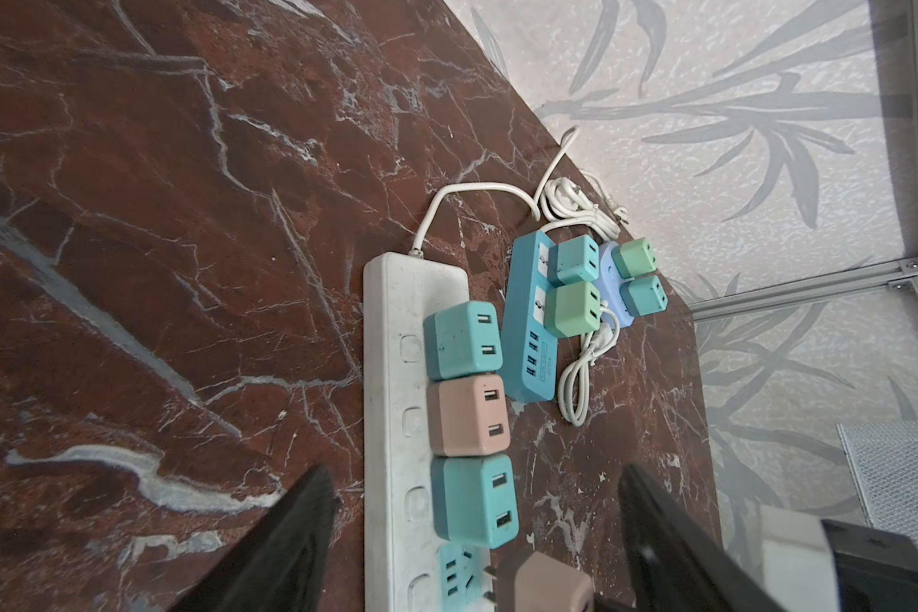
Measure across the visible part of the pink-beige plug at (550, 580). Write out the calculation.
True span ≈ 5.0 cm
Edges: (495, 580), (592, 580)
Span in the image = 592 - 495 = 97 px
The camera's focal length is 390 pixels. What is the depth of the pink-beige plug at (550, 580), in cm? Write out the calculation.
Depth = focal length · true span / span in the image = 390 · 5.0 / 97 = 20.1 cm
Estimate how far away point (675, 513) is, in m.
0.075
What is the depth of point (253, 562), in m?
0.065
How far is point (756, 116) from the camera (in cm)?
53.4
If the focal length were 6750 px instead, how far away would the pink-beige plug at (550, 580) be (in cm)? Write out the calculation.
Depth = focal length · true span / span in the image = 6750 · 5.0 / 97 = 347.9 cm
